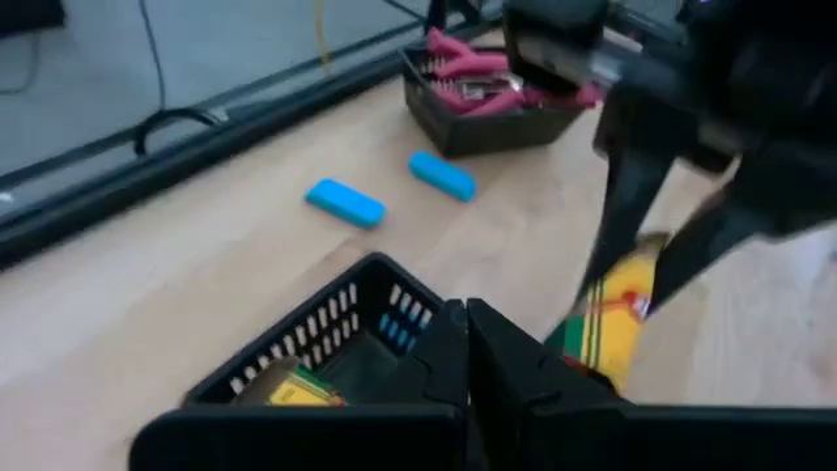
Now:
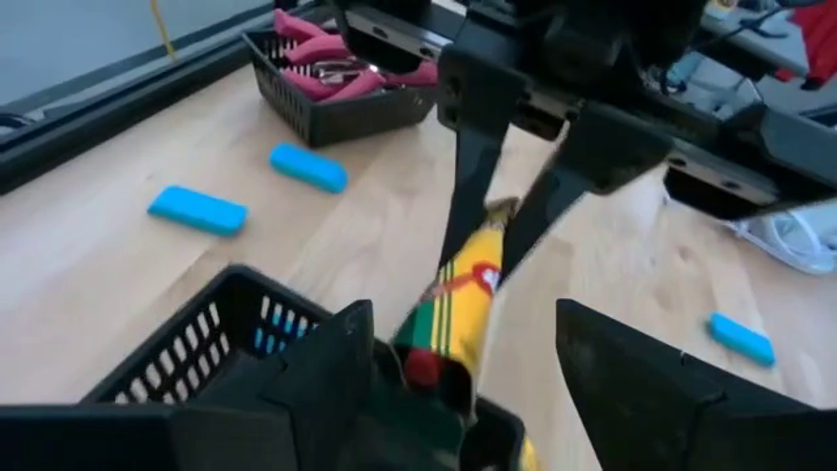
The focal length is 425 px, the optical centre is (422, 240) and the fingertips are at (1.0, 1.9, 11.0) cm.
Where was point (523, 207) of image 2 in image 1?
[674, 242]
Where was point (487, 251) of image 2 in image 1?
[638, 280]
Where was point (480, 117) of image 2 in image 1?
[644, 148]
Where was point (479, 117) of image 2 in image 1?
[643, 148]
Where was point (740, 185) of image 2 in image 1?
out of view
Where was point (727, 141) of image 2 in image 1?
out of view
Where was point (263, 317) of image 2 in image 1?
[392, 303]
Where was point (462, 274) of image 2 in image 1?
[612, 297]
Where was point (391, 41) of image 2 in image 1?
[559, 73]
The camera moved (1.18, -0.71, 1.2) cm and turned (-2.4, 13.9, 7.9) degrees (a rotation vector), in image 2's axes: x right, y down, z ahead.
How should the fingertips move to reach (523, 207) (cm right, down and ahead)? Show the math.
Same point in image 1: (674, 242)
Lens distortion: small
With the camera's turn undone = (674, 242) rotated by (2.4, -13.9, -7.9) degrees = (548, 200)
Parallax in x = 548 - 523 = 25 px
Pixels from centre = 548 - 422 = 126 px
Depth = (focal length · move right - pixels from centre · move ahead) / parallax = (425 · 1.18 - 126 · 1.2) / 25 = (501.5 - 151.2) / 25 = 350.3 / 25 = 14.0 cm
Right of the camera = (x - centre x) · depth / focal length = (523 - 422) · 14.0 / 425 = 3.3 cm
Down from the camera = (y - centre y) · depth / focal length = (207 - 240) · 14.0 / 425 = -1.1 cm
From the fingertips = (right, down, depth) - fingertips = (3.3, -1.1, 14.0) - (1.0, 1.9, 11.0) = (2.3, -3.0, 3.0) cm
If I closed now, would that point be between the fingertips? no
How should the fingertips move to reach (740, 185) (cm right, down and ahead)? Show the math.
Same point in image 1: out of view, so can't triangulate
Depth ≈ 14.9 cm
Right of the camera ≈ 11.3 cm
Down from the camera ≈ -2.0 cm
From the fingertips = (right, down, depth) - fingertips = (11.3, -2.0, 14.9) - (1.0, 1.9, 11.0) = (10.3, -3.9, 3.9) cm
If I closed now, would that point be between the fingertips? no
